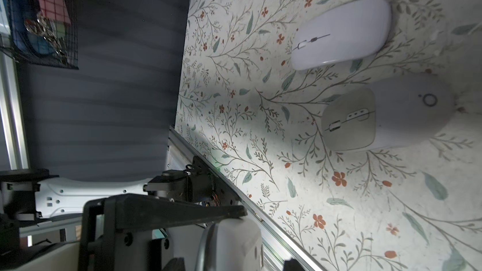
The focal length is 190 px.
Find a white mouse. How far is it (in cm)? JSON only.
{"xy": [341, 32], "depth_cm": 21.2}
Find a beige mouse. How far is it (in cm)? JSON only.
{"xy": [386, 115], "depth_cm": 17.4}
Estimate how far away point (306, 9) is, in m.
0.265
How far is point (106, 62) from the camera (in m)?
0.494
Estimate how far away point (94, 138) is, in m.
0.551
